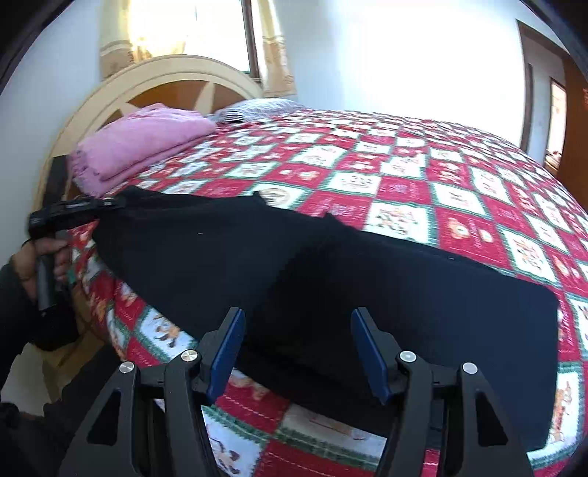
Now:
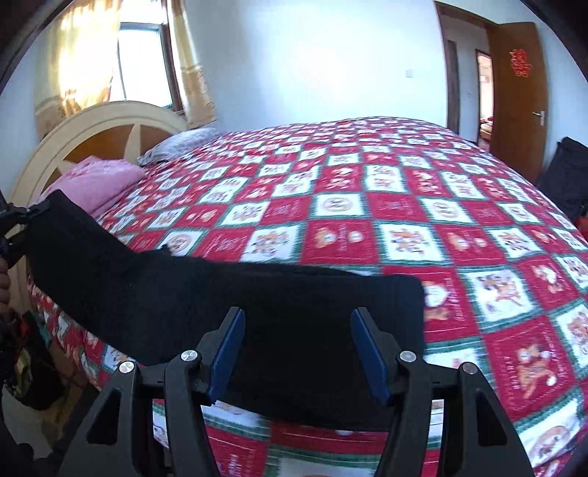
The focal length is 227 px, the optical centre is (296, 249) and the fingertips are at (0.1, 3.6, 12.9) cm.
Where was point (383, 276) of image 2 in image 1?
[530, 284]
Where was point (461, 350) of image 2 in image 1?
[570, 373]
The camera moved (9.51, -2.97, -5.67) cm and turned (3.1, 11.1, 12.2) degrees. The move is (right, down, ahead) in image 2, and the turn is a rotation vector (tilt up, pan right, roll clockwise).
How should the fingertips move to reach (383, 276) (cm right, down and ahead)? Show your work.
Match in image 1: (530, 284)
Lens distortion: too large to triangulate
Depth by eye: about 20.7 cm
Right of the camera: about 8.5 cm
Down from the camera: about 2.7 cm
From the fingertips = (right, down, depth) - fingertips = (8.5, 2.7, 20.7) - (0.1, 3.6, 12.9) = (8.4, -0.9, 7.8) cm
Between the fingers? no
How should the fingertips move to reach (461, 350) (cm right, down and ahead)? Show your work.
Match in image 1: (570, 373)
Lens distortion: too large to triangulate
Depth by eye: about 14.8 cm
Right of the camera: about 14.8 cm
Down from the camera: about 9.2 cm
From the fingertips = (right, down, depth) - fingertips = (14.8, 9.2, 14.8) - (0.1, 3.6, 12.9) = (14.7, 5.6, 1.9) cm
Between the fingers? no
